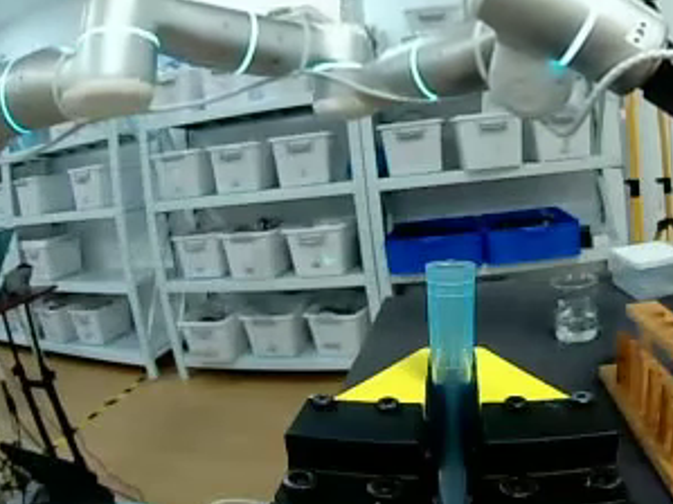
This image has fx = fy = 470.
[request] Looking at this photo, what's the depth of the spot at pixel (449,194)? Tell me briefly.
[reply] I'd estimate 2.53 m.
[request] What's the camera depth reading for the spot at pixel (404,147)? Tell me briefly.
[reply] About 2.03 m from the camera.
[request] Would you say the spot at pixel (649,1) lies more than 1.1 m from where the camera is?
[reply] yes
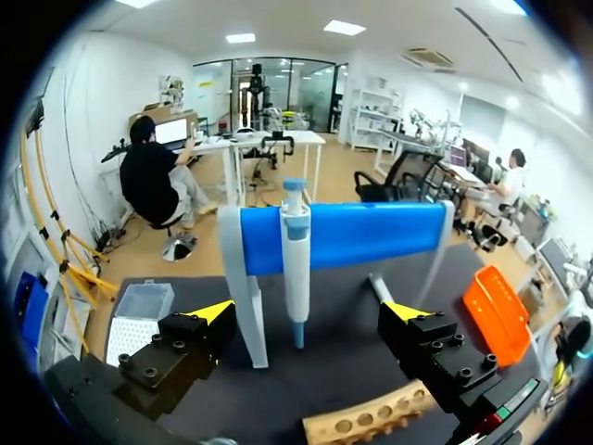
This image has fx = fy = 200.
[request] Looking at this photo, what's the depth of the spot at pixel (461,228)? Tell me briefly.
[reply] I'd estimate 2.02 m.
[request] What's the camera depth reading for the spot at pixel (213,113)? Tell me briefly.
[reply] About 4.25 m from the camera.
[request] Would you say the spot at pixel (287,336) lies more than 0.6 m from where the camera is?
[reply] no
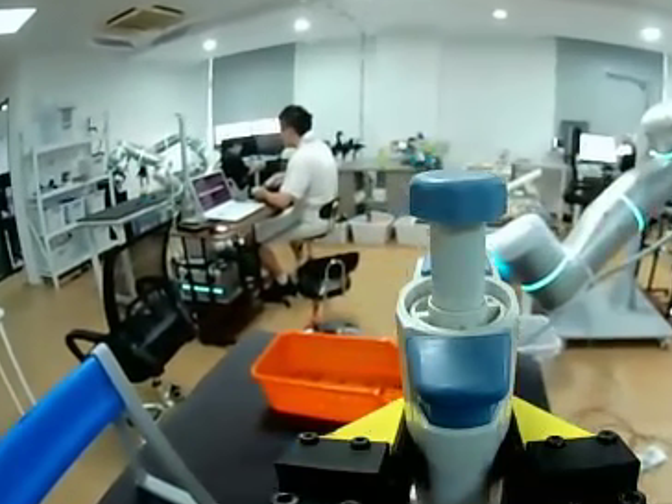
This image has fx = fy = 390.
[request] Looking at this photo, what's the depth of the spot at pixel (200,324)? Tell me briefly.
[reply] I'd estimate 2.55 m.
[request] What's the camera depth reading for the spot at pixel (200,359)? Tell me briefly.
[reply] About 2.24 m from the camera.
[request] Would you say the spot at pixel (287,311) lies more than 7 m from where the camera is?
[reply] no
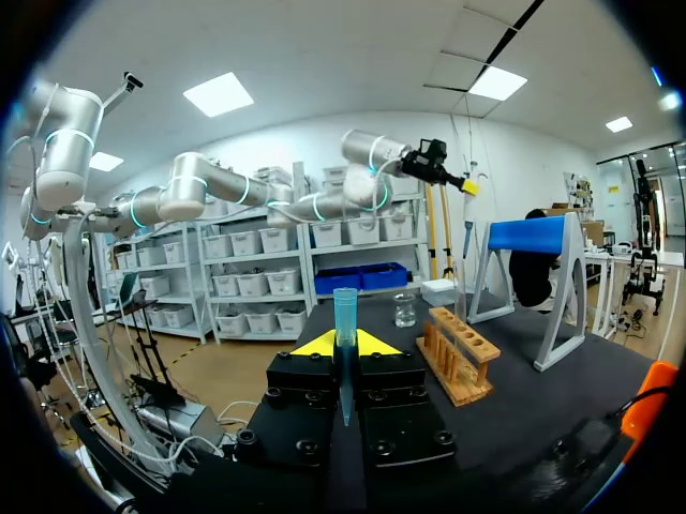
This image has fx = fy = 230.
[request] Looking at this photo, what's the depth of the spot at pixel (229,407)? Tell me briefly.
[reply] I'd estimate 1.10 m.
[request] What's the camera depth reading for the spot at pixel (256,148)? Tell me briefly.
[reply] About 2.57 m from the camera.
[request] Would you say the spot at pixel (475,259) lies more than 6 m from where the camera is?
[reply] no
